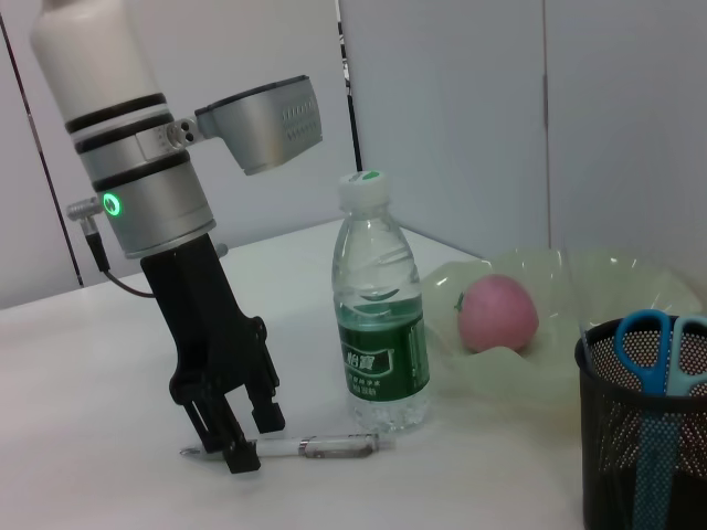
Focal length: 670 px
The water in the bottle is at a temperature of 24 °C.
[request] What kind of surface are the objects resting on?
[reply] A white tabletop
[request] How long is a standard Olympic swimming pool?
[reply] 50 metres
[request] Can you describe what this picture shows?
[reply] A robot arm with a black gripper reaches down to a pen on a white table, near a water bottle with a green label, a pale green dish holding a pink fruit, and a black mesh holder with scissors in it.
[request] Judging from the image, how far is the surface at (136, 64) from the peach at (496, 313), in millimeters?
[reply] It's about 313 millimeters.
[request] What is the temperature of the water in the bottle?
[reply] 24 °C
